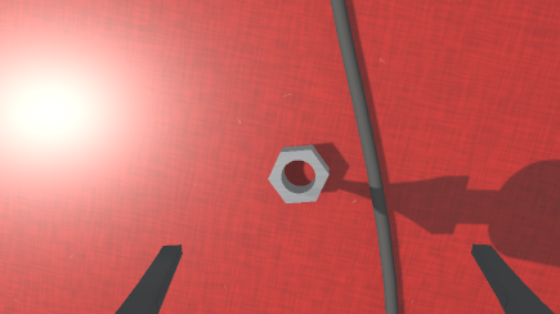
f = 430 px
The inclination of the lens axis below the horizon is 76°.
